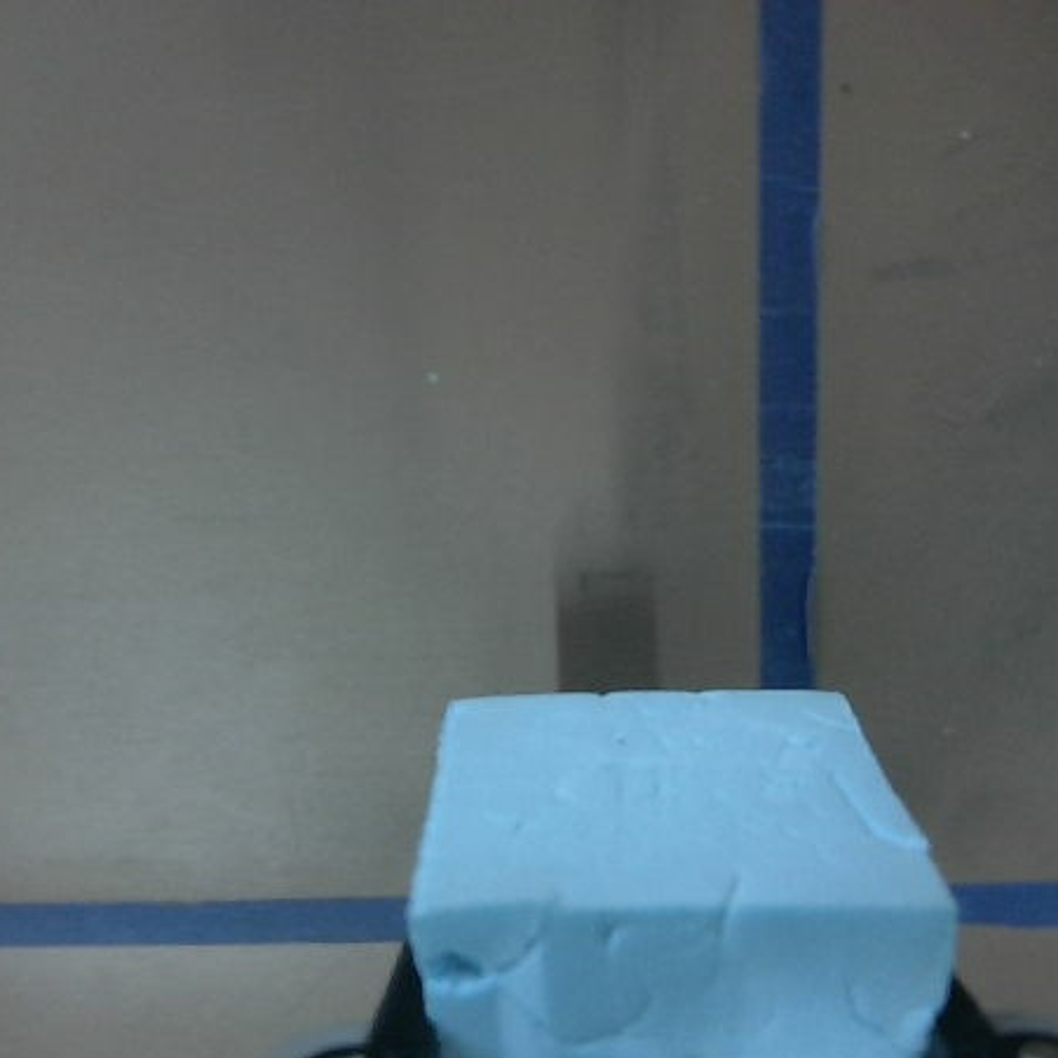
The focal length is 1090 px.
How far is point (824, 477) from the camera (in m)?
0.190
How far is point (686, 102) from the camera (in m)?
0.175
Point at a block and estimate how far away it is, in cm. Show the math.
Location: (683, 920)
Edges: (409, 909), (953, 909)
Apparent size = 953 - 409 = 544 px
Physical size ≈ 5.8 cm
Distance from the camera = focal length × physical size / apparent size = 1090 × 5.8 / 544 = 11.6 cm
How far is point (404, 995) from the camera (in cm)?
12.0
